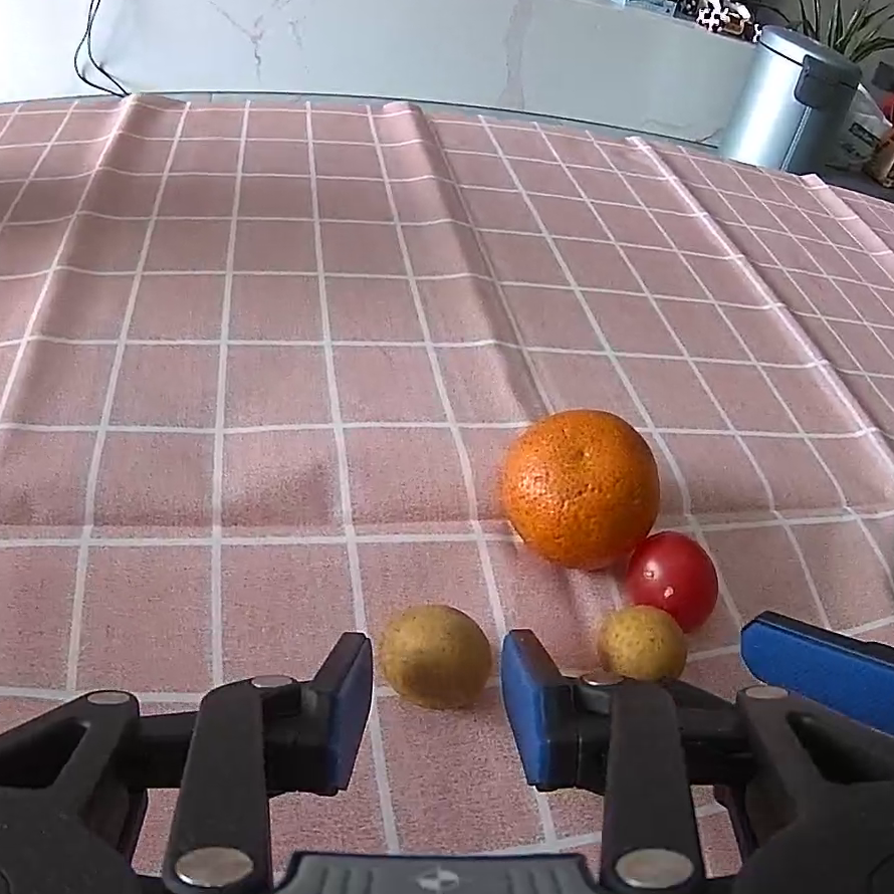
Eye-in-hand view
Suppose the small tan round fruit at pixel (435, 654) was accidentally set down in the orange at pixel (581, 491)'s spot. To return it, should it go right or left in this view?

left

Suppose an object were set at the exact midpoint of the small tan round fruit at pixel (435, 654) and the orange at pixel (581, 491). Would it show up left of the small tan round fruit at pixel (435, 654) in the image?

no

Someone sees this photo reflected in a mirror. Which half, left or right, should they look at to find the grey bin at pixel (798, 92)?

left

